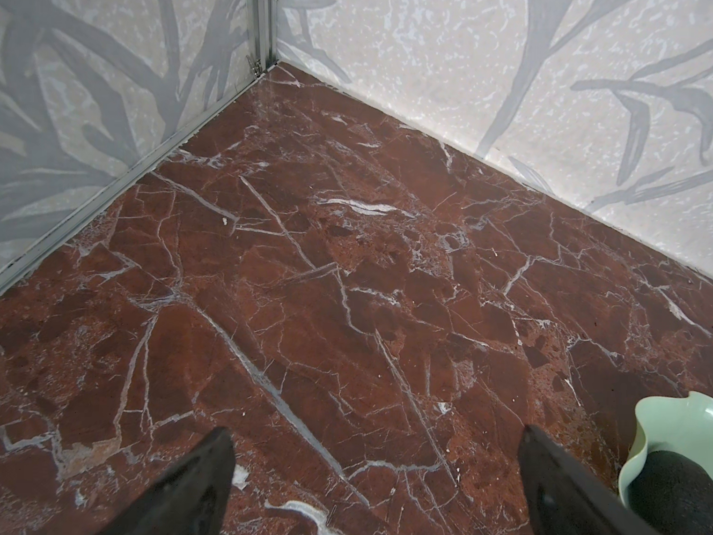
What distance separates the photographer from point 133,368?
0.260 m

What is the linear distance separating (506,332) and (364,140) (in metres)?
0.306

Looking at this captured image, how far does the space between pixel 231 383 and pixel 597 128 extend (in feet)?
1.798

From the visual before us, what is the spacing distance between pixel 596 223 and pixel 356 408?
46.0 centimetres

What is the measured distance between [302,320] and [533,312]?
271 mm

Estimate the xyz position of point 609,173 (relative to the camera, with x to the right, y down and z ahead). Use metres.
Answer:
(0.389, -0.136, 0.460)

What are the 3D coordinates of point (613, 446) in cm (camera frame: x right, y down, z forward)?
(26.0, 16.9, 30.4)

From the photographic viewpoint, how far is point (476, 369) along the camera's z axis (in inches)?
12.44

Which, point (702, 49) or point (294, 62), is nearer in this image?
point (702, 49)

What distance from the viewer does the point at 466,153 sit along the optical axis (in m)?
0.518

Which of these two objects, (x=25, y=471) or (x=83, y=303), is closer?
(x=25, y=471)

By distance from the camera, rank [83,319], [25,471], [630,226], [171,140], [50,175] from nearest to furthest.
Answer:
1. [25,471]
2. [83,319]
3. [50,175]
4. [171,140]
5. [630,226]

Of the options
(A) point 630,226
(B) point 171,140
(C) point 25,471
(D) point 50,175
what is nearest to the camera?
(C) point 25,471

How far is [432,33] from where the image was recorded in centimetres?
42.9

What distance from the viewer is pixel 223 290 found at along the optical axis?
0.305 meters

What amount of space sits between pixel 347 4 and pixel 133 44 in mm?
275

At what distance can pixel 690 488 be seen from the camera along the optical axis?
24.4 cm

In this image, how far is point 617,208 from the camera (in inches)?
19.33

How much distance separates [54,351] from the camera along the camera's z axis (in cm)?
25.6

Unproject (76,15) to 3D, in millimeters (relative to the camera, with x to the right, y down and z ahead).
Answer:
(-247, -209, 293)

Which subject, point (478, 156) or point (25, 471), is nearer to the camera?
point (25, 471)

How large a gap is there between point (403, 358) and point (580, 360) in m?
0.214

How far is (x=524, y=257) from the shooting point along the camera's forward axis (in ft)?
1.332
